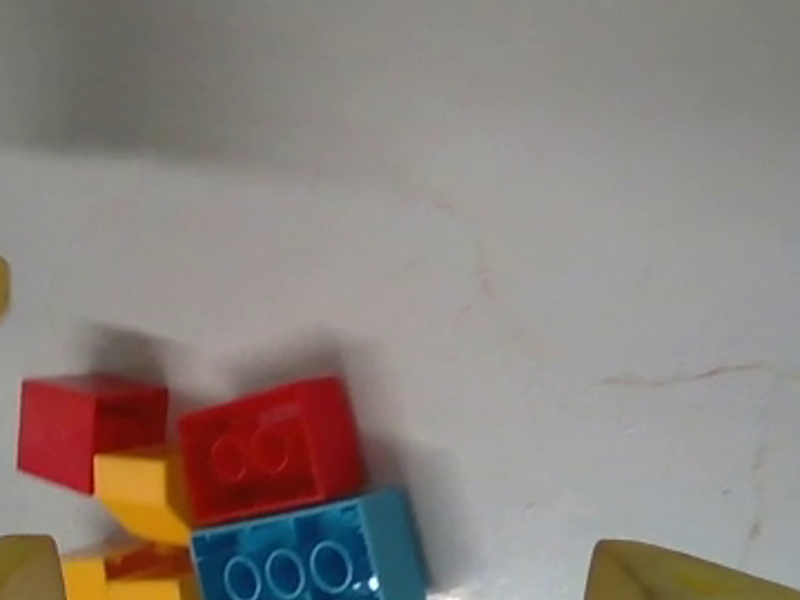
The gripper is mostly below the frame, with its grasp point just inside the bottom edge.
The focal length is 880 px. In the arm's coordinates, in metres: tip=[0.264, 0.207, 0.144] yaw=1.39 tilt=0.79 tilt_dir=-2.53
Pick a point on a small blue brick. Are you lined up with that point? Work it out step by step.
Small blue brick: pixel (328, 567)
Spot straight below the gripper: (659, 443)
Gap right in the picture ≈ -0.079 m
Gap up in the picture ≈ -0.037 m
Picture right, in the arm's axes = (cos(yaw), sin(yaw)) = (cos(1.39), sin(1.39)) = (0.180, 0.984)
Picture up, in the arm's axes = (-sin(yaw), cos(yaw)) = (-0.984, 0.180)
Move = gap right × picture right + gap up × picture up = -0.079 × (0.180, 0.984) + (-0.037) × (-0.984, 0.180) = (0.022, -0.084) m
Goal = tip + move = (0.264, 0.207) + (0.022, -0.084) = (0.286, 0.123) m
Distance to move = √(0.022² + (-0.084)²) = 0.087 m
Lined up (within 0.02 m)? 0.087 ≥ 0.02, so no
